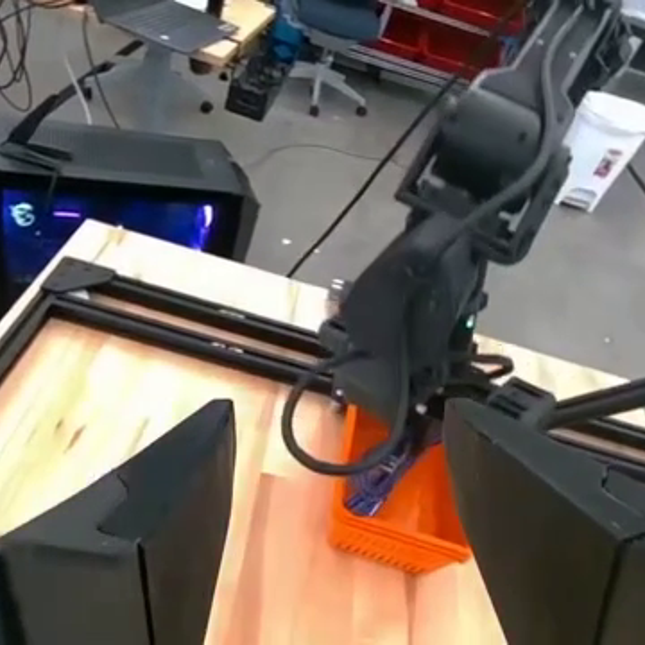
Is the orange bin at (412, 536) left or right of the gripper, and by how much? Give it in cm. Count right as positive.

8.1

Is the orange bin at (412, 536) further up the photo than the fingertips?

no

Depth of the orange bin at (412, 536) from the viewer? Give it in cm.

44.0

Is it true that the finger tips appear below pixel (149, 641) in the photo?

no

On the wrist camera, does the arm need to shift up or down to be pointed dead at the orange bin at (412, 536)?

down

